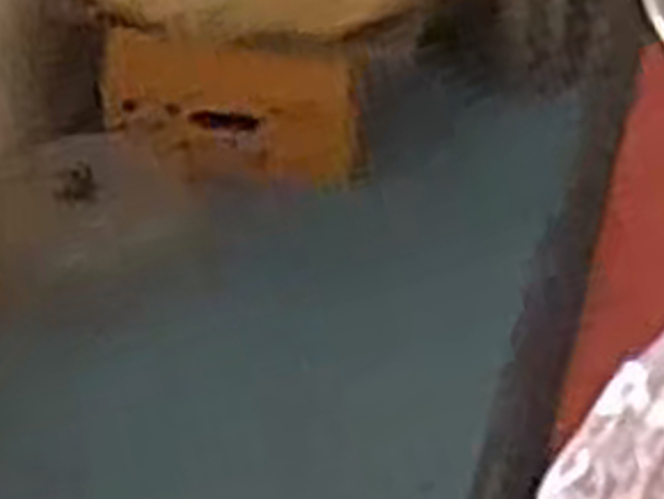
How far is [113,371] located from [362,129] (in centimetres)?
37.6

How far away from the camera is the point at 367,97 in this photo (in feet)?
6.077

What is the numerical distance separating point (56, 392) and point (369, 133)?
439 millimetres

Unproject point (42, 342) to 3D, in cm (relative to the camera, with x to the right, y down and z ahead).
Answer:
(-31.4, 10.0, 188.6)

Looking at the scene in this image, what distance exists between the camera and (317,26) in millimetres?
1815

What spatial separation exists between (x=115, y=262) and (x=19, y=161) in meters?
0.149

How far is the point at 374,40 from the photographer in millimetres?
1846

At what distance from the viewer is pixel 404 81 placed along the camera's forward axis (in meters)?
1.866

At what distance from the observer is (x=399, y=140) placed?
1.869 meters

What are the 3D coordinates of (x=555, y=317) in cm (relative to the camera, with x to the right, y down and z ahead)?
(9.3, 2.8, 72.6)

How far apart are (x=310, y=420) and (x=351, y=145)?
0.976ft

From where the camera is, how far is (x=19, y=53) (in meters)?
1.863

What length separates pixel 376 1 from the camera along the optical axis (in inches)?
72.22

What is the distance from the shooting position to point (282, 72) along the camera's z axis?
1841mm

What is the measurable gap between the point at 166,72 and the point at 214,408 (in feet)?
1.194

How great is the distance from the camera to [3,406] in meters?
1.873

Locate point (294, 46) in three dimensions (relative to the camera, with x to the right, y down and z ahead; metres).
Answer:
(-0.040, -0.212, 1.835)

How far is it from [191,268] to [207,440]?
18.6 cm
